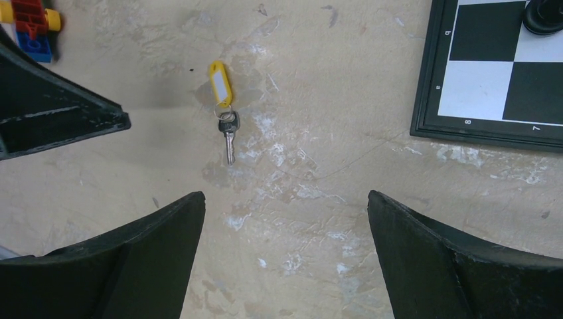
From this vantage point, how far off is point 409,254, in cm? No need to be exact. Number only.
10
Let me know the depth of point 478,280. I need it in cm. No need to be exact. Number only.
6
Let me know the depth of point 293,286. I need it in cm. No need to be exact. Number only.
26
Need depth of point 332,175 from the camera. I need it in cm. No need to be exact. Number only.
24
Find the distance between point 440,266 and the camera. I need it in cm. No need to be exact. Number only.
8
Can you tell how far point 460,221 is from the camera, in cm? No need to be exact. Number only.
20
At what distance from the camera does point 494,191 appear, in cm? No need to be exact. Number only.
19
how far point 478,280 from point 494,191
I need it in cm. No need to be exact. Number only.
17
